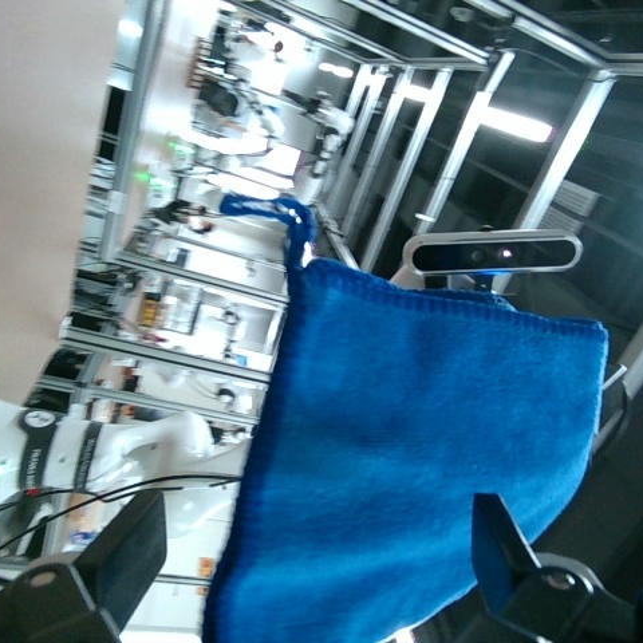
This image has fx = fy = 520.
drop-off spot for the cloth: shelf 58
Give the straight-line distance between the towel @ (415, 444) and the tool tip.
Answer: About 4.0 centimetres
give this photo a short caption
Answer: blue cloth in a robotics workspace
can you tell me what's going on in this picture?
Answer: a blue cloth with a hanging loop is in front of a robot gripper, with a camera, metal framing and a busy lab-like workspace behind it.
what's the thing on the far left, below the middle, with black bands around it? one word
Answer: robot
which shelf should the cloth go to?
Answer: it should go to shelf 58.
